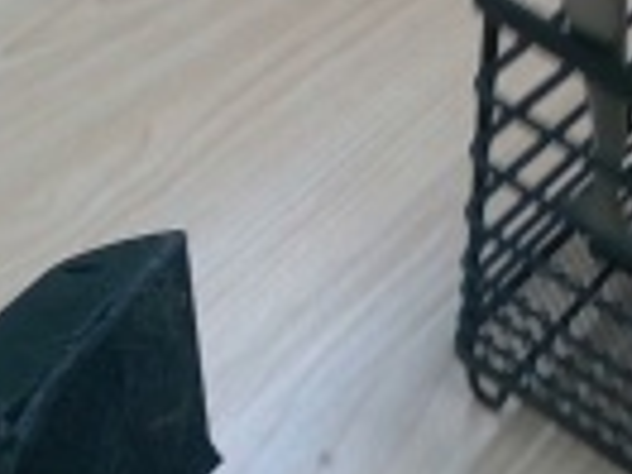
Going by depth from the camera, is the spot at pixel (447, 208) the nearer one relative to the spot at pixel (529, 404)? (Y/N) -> N.
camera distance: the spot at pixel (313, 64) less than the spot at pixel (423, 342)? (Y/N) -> N.
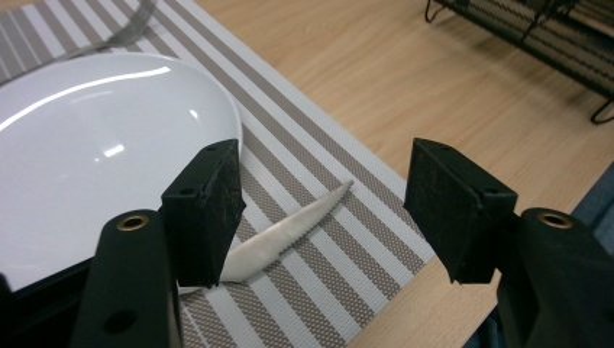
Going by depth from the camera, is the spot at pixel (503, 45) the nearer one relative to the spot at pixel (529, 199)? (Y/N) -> N.
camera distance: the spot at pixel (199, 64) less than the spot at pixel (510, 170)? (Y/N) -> N.
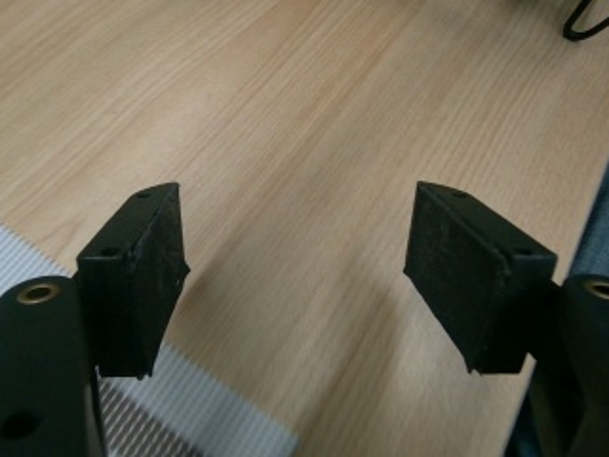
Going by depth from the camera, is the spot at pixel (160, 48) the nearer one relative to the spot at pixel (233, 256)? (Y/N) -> N.
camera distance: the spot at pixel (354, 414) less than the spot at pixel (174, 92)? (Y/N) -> Y.
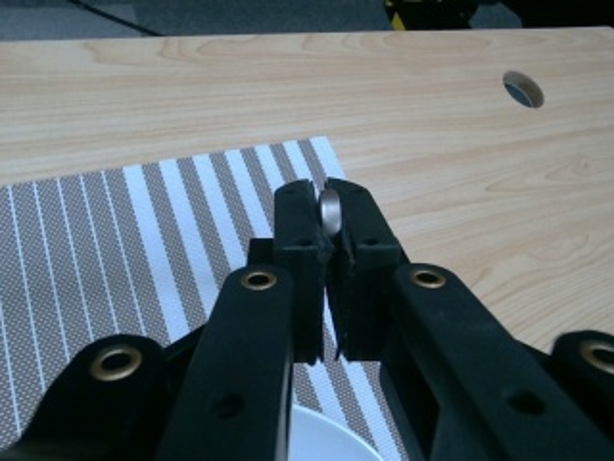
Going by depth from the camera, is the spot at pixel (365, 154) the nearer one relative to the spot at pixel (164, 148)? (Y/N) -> N.
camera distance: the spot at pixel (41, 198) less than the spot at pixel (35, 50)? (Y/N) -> Y.
